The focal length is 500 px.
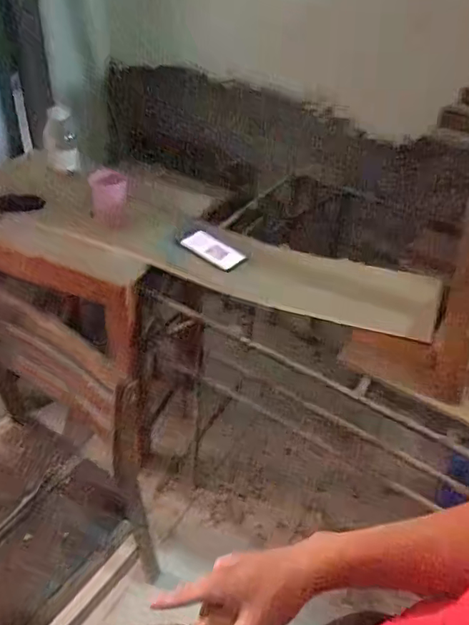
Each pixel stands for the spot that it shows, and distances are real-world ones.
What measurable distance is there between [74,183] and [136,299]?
1.037 ft

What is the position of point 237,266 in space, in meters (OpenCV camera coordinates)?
(0.006, -0.102, 1.104)

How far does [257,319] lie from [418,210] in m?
0.579

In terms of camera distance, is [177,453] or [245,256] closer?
[245,256]

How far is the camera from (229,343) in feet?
3.527

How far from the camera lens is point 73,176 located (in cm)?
118.6

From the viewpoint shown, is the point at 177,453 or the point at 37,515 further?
the point at 177,453

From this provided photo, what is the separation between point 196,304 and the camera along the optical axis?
43.17 inches

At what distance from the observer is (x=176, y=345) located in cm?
116.6

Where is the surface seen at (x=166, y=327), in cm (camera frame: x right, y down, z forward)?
(-15.7, 3.4, 116.2)

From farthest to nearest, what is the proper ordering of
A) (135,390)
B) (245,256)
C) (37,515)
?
(135,390), (245,256), (37,515)

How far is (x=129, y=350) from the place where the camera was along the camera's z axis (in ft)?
4.125

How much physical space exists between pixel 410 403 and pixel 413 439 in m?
0.065

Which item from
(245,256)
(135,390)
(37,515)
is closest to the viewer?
(37,515)

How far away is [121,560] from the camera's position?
0.971 m

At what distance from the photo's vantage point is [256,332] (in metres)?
1.030

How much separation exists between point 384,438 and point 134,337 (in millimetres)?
625

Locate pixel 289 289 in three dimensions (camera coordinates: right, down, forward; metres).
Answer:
(0.117, -0.048, 1.063)

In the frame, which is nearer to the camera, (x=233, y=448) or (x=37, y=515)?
(x=37, y=515)

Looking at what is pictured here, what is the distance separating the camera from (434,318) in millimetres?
941

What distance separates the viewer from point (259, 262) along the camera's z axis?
1.114m

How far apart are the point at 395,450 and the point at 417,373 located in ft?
0.535

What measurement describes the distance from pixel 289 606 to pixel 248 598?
3.7 centimetres
